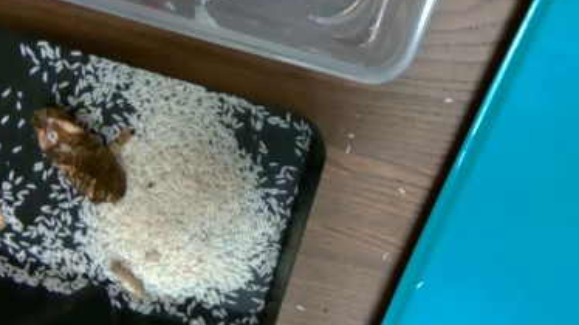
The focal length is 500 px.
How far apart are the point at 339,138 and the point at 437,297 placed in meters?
0.134

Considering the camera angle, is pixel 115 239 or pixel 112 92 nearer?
pixel 112 92

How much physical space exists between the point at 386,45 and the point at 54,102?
0.699 ft

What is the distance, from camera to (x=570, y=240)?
329 mm

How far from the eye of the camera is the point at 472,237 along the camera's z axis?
33.5 centimetres

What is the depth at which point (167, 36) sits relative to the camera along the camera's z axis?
323 millimetres

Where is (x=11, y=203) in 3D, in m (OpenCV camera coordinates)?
(-0.182, 0.026, 0.361)

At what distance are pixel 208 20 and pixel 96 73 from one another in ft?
0.262

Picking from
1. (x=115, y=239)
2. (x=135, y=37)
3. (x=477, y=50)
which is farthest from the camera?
(x=115, y=239)

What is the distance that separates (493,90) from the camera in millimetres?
301

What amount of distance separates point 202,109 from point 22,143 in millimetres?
120

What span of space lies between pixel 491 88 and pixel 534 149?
0.177ft

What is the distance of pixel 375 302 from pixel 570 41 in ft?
0.723

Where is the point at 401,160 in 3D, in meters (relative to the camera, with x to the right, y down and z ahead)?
(0.075, -0.002, 0.329)

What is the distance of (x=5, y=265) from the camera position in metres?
0.374

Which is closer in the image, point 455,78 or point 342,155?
point 455,78

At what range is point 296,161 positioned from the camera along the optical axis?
333 mm

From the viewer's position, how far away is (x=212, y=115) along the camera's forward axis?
32.9 cm

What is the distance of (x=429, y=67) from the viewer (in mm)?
311

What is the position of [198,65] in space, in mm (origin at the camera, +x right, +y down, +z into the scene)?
(-56, -62, 326)

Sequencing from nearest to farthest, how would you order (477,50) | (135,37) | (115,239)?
(477,50) → (135,37) → (115,239)

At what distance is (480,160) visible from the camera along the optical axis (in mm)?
321
